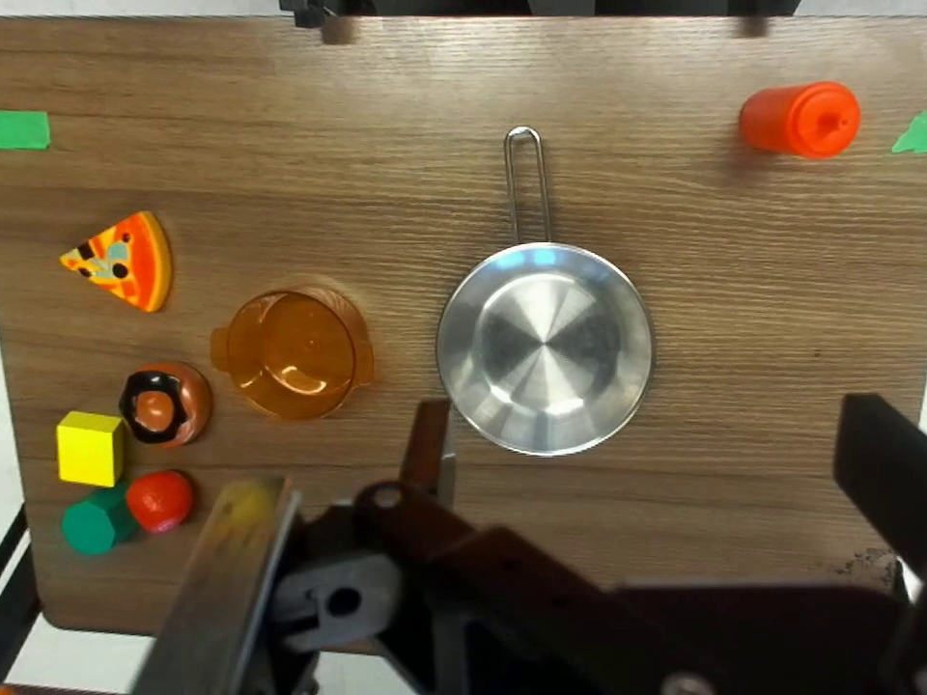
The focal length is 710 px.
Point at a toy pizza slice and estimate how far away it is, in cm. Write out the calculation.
Location: (126, 262)
Edges: (102, 230), (148, 312)
Size in the image = √((148 - 102)² + (312 - 230)²) = 94 px
Actual size ≈ 5.8 cm
Depth = focal length × actual size / size in the image = 710 × 5.8 / 94 = 43.8 cm
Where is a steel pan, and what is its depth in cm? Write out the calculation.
Location: (545, 348)
Edges: (471, 271), (652, 336)
Size in the image = √((652 - 471)² + (336 - 271)²) = 192 px
Actual size ≈ 11.9 cm
Depth = focal length × actual size / size in the image = 710 × 11.9 / 192 = 44.0 cm
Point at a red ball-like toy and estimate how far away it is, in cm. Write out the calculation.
Location: (161, 501)
Edges: (152, 473), (174, 528)
Size in the image = √((174 - 152)² + (528 - 473)²) = 59 px
Actual size ≈ 4.1 cm
Depth = focal length × actual size / size in the image = 710 × 4.1 / 59 = 49.3 cm
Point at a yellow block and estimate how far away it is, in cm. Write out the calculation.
Location: (90, 450)
Edges: (85, 485), (94, 413)
Size in the image = √((94 - 85)² + (485 - 413)²) = 73 px
Actual size ≈ 5.0 cm
Depth = focal length × actual size / size in the image = 710 × 5.0 / 73 = 48.6 cm
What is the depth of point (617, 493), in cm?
48.7
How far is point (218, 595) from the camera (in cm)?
9.2
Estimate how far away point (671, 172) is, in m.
0.431
